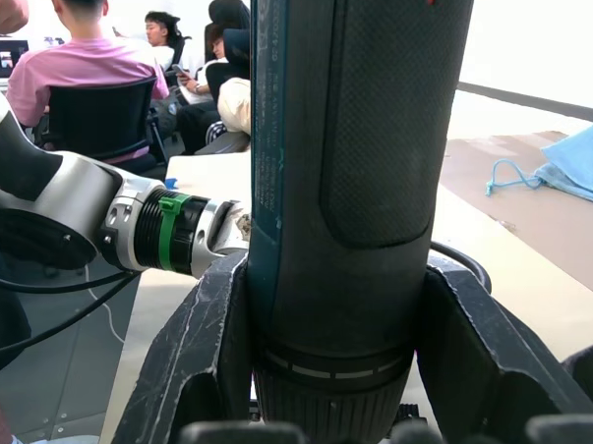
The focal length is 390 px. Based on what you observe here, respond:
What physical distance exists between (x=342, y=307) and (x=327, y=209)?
19mm

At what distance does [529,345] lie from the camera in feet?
0.20

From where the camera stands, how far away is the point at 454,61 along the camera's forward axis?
0.195 feet

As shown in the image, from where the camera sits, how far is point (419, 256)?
0.232 feet

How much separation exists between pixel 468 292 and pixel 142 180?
252mm

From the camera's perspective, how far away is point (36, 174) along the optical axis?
0.24 m

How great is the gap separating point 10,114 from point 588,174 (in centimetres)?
66.9

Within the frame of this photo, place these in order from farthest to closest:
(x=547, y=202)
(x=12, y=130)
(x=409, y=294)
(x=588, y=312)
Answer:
(x=547, y=202)
(x=588, y=312)
(x=12, y=130)
(x=409, y=294)

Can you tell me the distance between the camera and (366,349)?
7.4 centimetres

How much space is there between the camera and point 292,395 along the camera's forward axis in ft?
0.27

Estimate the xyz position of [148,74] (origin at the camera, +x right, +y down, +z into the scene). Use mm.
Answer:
(-537, -535, 1396)

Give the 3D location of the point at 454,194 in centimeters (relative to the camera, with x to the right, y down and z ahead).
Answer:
(21.7, -3.7, 52.6)

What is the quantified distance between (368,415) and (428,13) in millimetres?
76

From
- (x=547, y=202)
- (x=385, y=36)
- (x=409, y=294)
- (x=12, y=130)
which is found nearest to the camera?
(x=385, y=36)

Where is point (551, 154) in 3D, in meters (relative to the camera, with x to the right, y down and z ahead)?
(0.389, -0.103, 0.578)

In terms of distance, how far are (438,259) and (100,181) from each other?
0.818 ft

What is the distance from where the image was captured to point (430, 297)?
7.8 cm

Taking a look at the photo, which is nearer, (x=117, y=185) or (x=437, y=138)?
(x=437, y=138)

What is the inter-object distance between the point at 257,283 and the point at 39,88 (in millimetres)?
1477

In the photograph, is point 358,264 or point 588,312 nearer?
point 358,264

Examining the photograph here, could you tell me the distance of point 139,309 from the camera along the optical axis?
314 millimetres

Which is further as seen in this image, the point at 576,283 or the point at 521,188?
the point at 521,188

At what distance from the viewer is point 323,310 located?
0.227 feet
